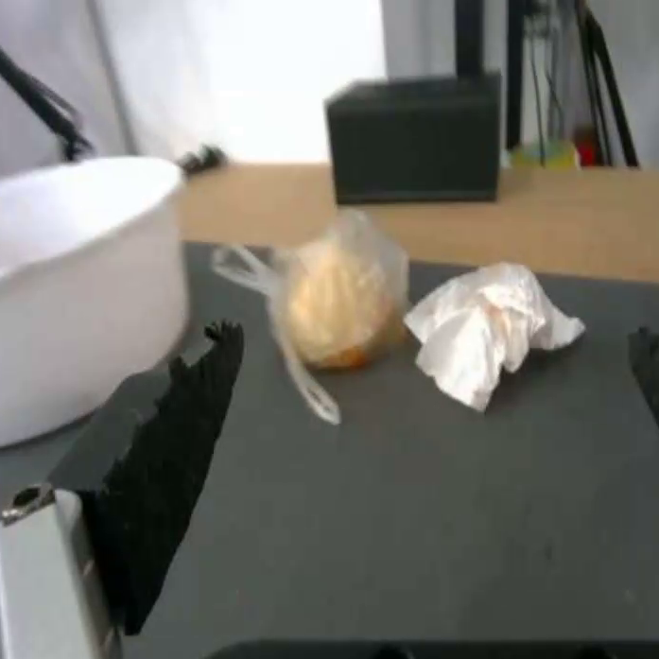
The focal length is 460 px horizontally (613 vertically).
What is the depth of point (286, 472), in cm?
25.8
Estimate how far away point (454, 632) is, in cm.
18.9
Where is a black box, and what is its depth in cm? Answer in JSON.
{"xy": [409, 140], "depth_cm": 53.2}
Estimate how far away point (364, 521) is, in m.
0.232
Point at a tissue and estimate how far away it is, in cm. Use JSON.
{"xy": [478, 324], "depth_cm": 28.5}
